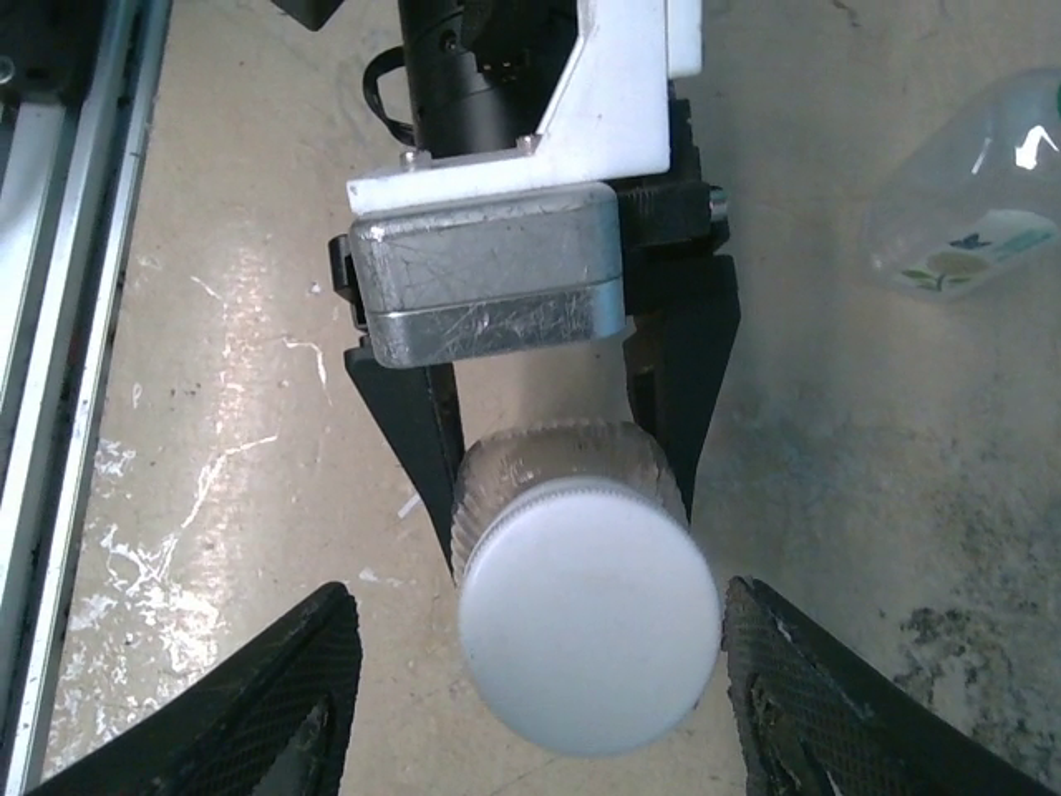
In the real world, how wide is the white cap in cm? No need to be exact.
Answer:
Approximately 4 centimeters
